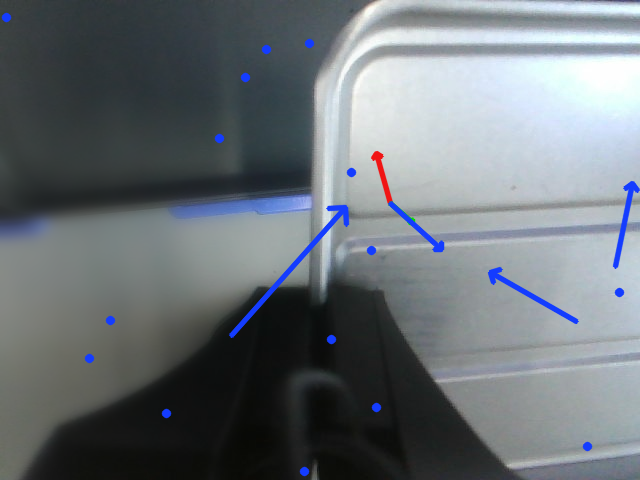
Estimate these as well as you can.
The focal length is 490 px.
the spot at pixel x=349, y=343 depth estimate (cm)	8.7
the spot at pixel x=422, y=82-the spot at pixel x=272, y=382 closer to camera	spot at pixel x=272, y=382
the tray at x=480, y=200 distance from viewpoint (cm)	13.3
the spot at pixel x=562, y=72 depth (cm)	11.9
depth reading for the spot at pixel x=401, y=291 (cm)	13.5
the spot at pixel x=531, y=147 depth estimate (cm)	12.9
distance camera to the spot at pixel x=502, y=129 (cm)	12.6
